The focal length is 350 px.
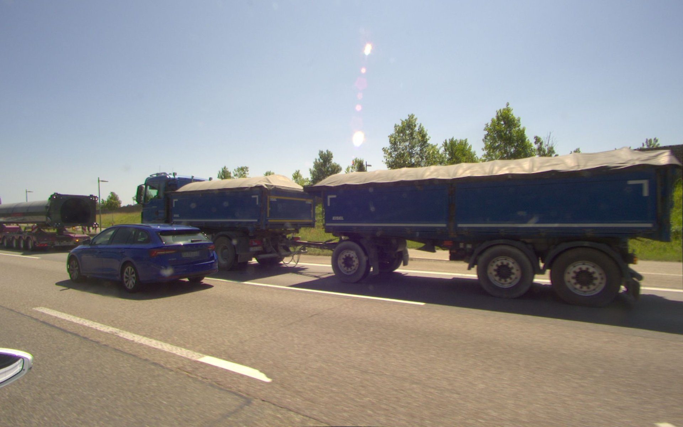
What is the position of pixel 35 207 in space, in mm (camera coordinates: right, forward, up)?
(-18646, 21219, 754)

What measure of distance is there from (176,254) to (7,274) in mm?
7086

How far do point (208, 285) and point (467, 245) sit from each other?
603 centimetres

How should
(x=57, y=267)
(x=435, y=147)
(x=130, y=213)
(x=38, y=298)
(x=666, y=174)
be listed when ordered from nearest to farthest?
(x=666, y=174)
(x=38, y=298)
(x=57, y=267)
(x=435, y=147)
(x=130, y=213)

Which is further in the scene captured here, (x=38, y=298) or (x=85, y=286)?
(x=85, y=286)

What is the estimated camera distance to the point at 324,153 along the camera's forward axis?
134 ft

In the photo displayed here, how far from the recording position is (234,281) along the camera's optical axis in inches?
345

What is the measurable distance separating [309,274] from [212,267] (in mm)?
3119

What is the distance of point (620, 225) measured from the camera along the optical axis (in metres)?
5.80

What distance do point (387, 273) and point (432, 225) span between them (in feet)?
10.5

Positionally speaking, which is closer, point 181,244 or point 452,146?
point 181,244

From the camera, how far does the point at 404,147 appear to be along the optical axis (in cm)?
3727

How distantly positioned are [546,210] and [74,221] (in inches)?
975

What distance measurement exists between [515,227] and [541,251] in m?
0.86

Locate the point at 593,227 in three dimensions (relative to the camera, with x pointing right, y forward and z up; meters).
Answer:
(4.30, 5.98, -0.13)

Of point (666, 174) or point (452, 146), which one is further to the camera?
point (452, 146)

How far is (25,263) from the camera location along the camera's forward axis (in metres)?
13.1

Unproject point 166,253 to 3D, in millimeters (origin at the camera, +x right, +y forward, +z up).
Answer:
(-3620, 7197, -672)

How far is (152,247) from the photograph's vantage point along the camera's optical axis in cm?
732

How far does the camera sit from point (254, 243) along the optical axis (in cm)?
1055

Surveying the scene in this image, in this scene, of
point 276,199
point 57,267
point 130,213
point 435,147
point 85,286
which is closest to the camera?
point 85,286

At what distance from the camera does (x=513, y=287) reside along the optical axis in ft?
22.2

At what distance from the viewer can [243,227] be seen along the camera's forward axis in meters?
11.5
